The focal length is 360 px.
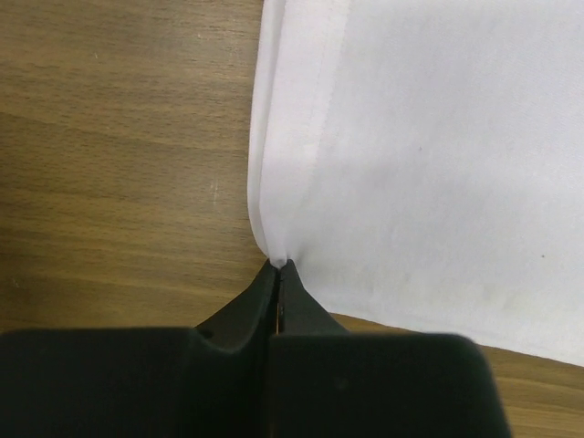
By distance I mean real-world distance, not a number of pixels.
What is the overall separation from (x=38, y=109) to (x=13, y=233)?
0.199 ft

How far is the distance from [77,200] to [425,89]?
144mm

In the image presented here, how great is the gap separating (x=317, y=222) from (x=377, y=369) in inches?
4.41

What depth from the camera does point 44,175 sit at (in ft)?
0.482

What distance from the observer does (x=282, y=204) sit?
141 mm

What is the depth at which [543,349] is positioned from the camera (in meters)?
0.157

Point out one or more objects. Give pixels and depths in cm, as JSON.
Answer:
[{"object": "white t-shirt", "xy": [429, 164], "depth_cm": 13.1}]

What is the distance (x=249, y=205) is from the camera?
0.471 ft

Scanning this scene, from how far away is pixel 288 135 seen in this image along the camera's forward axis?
0.432ft

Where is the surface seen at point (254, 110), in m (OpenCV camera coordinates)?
(-0.015, -0.041, 0.129)

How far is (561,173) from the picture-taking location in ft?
0.417

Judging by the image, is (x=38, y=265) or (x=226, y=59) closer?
(x=226, y=59)

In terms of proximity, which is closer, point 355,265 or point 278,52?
point 278,52

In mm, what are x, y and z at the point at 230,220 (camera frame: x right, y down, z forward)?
(-26, -1, 148)

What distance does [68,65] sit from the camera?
12.9 cm

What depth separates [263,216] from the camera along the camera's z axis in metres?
0.144

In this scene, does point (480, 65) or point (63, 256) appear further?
point (63, 256)

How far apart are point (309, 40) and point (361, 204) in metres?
0.061
